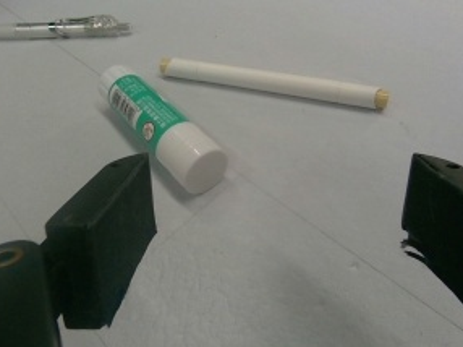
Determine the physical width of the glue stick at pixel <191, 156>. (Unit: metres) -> The glue stick at pixel <191, 156>: about 0.023 m.
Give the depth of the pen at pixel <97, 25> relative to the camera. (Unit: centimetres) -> That's 28.2 cm.
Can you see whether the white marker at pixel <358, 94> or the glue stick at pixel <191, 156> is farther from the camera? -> The white marker is more distant.
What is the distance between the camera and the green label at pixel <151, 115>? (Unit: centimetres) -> About 17.7 cm from the camera.
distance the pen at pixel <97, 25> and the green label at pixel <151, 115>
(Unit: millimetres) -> Roughly 152 mm.
